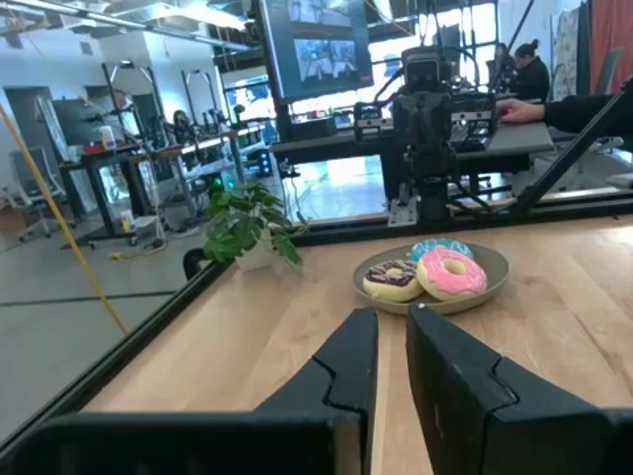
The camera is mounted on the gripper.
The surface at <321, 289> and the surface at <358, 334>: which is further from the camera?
surface at <321, 289>

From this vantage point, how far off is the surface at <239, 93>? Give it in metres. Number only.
4.49

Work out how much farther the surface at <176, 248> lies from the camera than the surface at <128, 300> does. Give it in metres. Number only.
0.86

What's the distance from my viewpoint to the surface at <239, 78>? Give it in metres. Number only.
4.63

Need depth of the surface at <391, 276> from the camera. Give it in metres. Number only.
0.51

